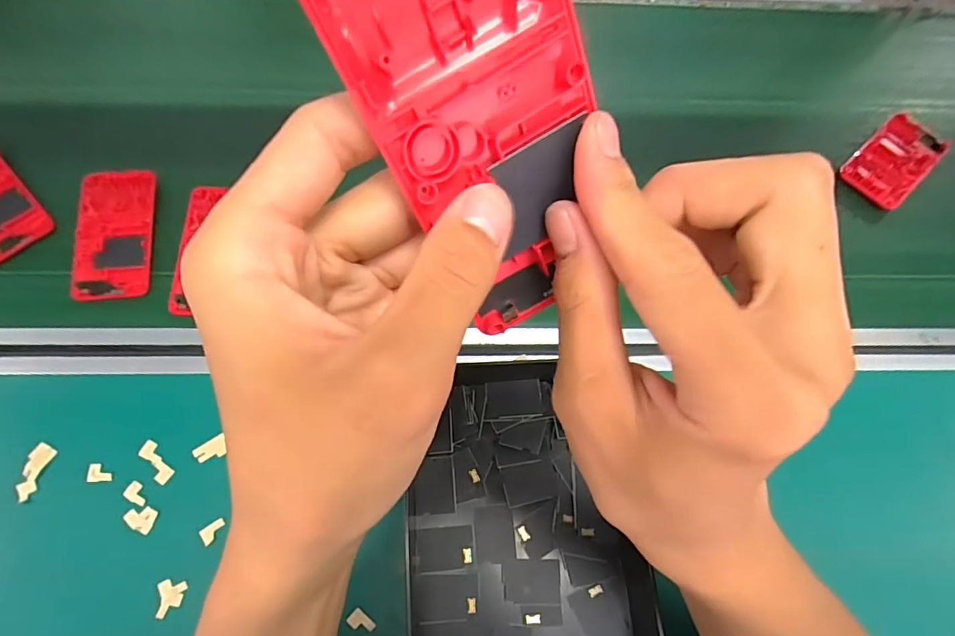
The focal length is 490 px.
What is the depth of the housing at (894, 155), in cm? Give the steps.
Edge pixels: (924, 127), (862, 195)
True size ~ 9.2 cm
Apparent size = sqrt((924 - 862)**2 + (195 - 127)**2) = 92 px
Distance from the camera = focal length * true size / apparent size = 490 * 9.2 / 92 = 49.0 cm
